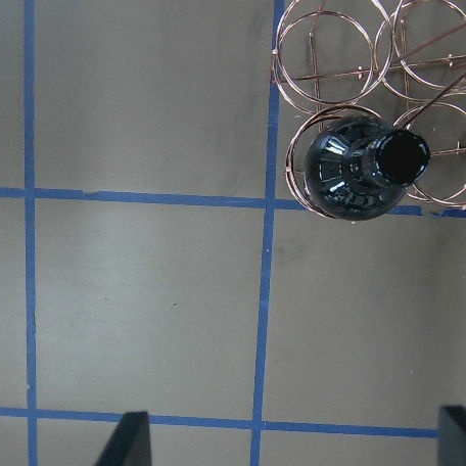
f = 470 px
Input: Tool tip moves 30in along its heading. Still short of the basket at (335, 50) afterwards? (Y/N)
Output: N
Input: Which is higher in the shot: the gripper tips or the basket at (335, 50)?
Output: the basket at (335, 50)
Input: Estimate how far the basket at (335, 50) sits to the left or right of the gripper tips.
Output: right: 2.5in
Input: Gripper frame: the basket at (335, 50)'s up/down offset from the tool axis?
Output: up: 8.6in
